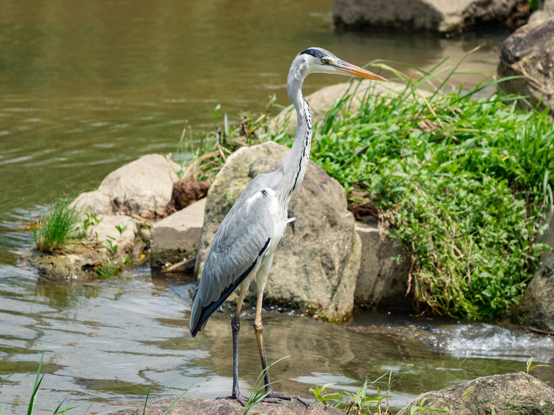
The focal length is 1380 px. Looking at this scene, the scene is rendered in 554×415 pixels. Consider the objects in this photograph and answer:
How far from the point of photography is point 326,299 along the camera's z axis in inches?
433

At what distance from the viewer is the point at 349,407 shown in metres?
7.29

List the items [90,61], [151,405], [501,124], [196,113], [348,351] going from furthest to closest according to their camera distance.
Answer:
[90,61]
[196,113]
[501,124]
[348,351]
[151,405]

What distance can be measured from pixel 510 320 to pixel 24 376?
425 centimetres

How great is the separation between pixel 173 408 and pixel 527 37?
9.95 m

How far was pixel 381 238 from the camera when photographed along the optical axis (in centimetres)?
1162

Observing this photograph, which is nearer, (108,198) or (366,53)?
(108,198)

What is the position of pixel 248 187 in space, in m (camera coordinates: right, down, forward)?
(-0.16, -0.11, 7.74)

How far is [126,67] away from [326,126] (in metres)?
14.9

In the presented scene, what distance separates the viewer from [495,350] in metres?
10.4

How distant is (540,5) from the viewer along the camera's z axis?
3084 centimetres

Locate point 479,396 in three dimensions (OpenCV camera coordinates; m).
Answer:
(0.99, 0.92, 6.76)

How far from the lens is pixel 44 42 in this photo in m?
31.6

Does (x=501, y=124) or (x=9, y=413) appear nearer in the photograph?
(x=9, y=413)

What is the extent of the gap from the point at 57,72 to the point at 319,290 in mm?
17247

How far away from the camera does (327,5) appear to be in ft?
142

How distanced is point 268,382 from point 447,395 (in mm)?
950

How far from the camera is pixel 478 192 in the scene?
11.7m

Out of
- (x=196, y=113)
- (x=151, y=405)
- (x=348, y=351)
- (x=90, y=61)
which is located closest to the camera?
(x=151, y=405)

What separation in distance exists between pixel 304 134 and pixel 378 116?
676 cm

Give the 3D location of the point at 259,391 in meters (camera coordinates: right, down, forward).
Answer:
(-0.09, 0.98, 7.38)

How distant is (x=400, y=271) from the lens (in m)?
11.8

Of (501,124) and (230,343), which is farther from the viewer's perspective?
(501,124)
